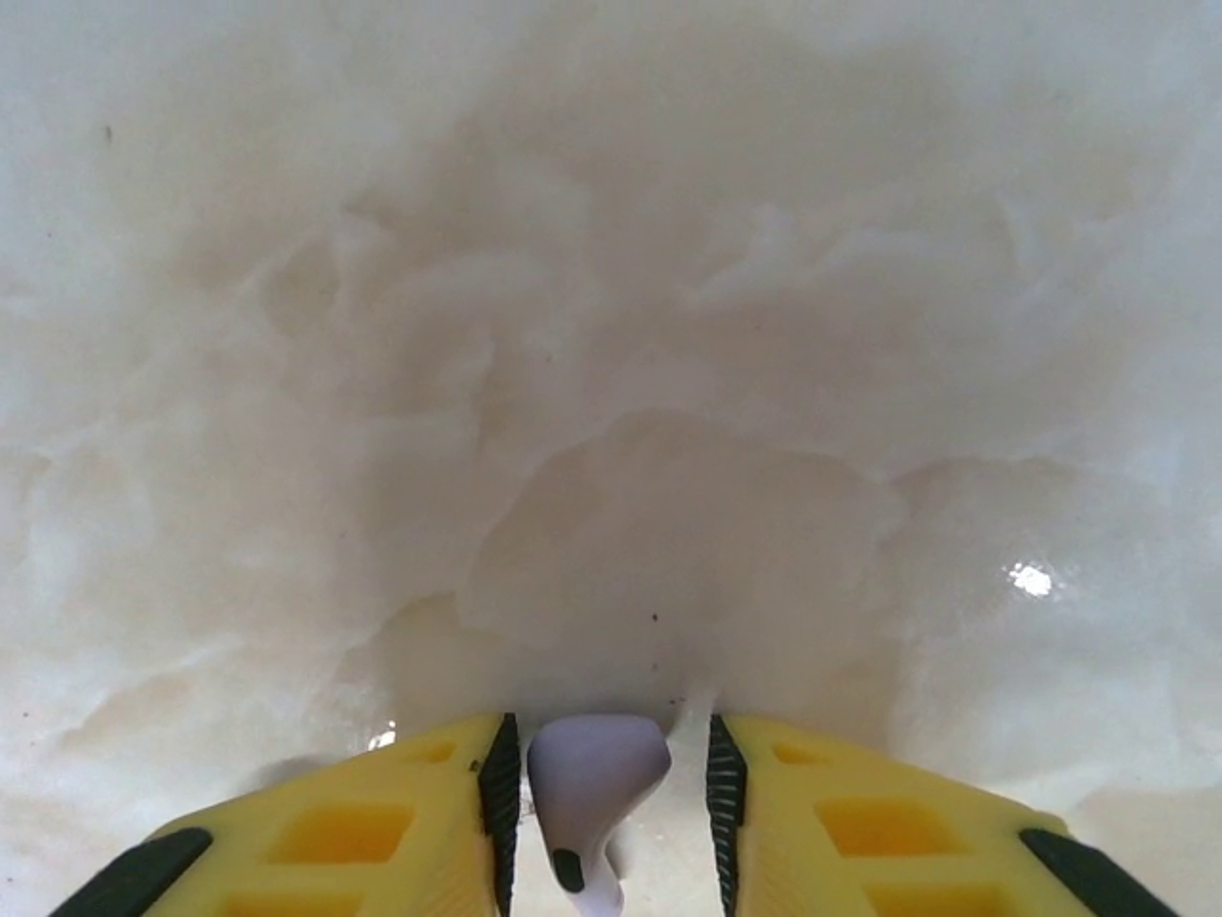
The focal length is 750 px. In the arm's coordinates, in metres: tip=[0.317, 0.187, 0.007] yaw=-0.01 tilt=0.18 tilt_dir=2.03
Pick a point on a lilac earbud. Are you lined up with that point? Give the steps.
Lilac earbud: pixel (589, 770)
Going straight down, the gripper lands at: (616, 750)
Gap right in the picture ≈ -0.003 m
Gap up in the picture ≈ 0.001 m
Picture right, in the arm's axes = (cos(yaw), sin(yaw)) = (cos(-0.01), sin(-0.01)) = (1.000, -0.010)
Picture up, in the arm's axes = (-sin(yaw), cos(yaw)) = (0.010, 1.000)
Move = gap right · picture right + gap up · picture up = -0.003 · (1.000, -0.010) + 0.001 · (0.010, 1.000) = (-0.003, 0.001) m
New position = tip + move = (0.317, 0.187) + (-0.003, 0.001) = (0.314, 0.188) m
Distance to move = √((-0.003)² + 0.001²) = 0.003 m
Lined up (within 0.02 m)? 0.003 < 0.02, so yes
